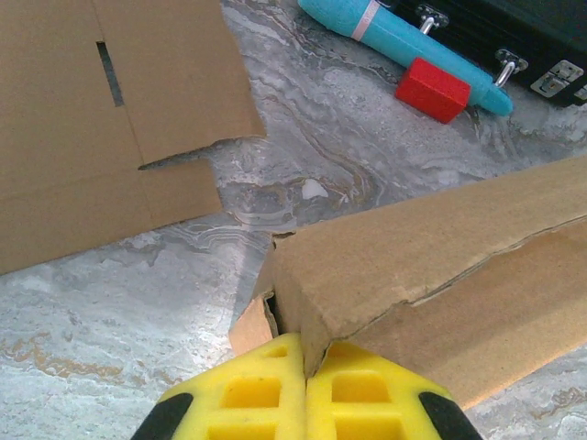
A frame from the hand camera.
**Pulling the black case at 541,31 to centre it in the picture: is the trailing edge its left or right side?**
Right

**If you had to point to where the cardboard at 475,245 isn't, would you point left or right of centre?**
Left

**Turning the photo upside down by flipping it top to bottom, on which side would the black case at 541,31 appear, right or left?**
Right

